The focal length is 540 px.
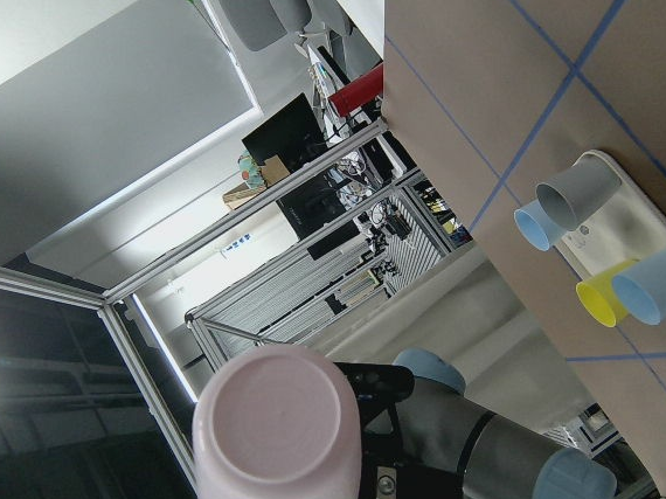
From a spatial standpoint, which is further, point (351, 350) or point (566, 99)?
point (351, 350)

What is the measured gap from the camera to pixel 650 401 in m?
1.03

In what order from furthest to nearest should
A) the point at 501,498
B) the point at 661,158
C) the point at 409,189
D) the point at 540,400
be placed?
the point at 409,189 → the point at 540,400 → the point at 661,158 → the point at 501,498

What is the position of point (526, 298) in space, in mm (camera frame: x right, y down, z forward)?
(479, 122, 1331)

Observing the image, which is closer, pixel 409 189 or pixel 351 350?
pixel 351 350

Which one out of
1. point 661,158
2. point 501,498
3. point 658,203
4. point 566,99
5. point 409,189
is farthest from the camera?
point 409,189

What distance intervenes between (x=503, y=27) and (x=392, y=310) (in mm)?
1341

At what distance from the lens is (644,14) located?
0.51 metres

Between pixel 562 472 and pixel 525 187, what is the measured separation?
0.62 metres

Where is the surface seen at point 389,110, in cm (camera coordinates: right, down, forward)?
(14.9, -36.5, 140.7)

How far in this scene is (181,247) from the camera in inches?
57.86

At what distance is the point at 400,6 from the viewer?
98.0 cm

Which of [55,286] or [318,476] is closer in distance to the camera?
[318,476]

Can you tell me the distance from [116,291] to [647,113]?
129.9cm

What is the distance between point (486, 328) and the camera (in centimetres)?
194.6

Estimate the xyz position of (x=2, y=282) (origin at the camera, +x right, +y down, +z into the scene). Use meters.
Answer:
(-0.643, 0.064, 1.064)

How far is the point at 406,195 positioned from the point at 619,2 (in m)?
1.56

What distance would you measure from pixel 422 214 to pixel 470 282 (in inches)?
12.43

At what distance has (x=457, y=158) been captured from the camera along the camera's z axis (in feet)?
3.87

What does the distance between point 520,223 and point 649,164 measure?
23.3 centimetres

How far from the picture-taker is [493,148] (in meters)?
0.99

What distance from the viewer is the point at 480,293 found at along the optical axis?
1962mm

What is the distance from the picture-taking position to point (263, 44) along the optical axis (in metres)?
3.09
